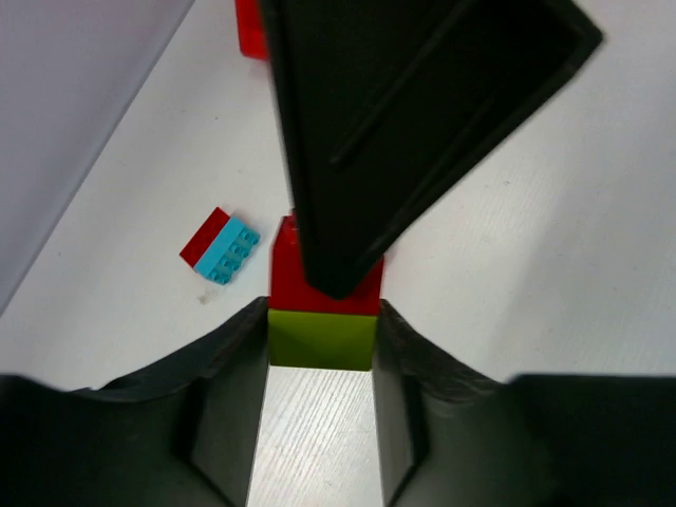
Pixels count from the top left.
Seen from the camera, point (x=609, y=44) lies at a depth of 36 cm.
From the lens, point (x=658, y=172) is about 32 cm away.
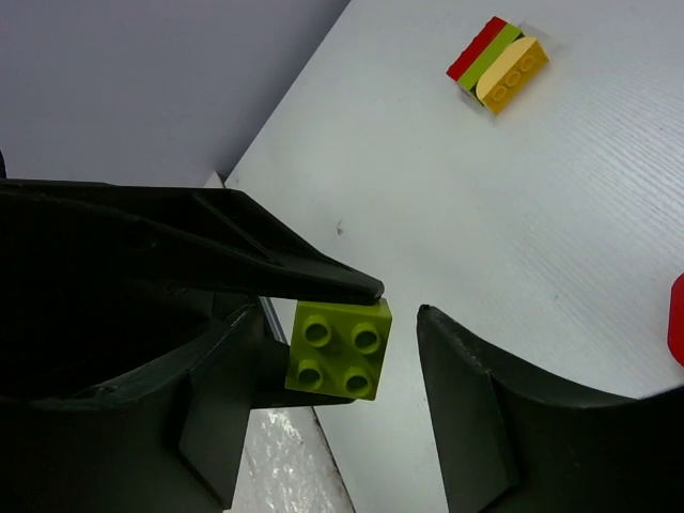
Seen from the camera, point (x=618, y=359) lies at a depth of 28 cm.
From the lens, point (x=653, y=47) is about 31 cm away.
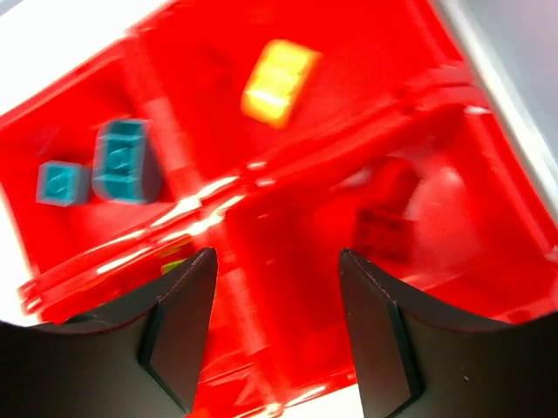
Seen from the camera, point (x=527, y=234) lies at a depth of 18 cm.
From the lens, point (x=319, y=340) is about 21 cm away.
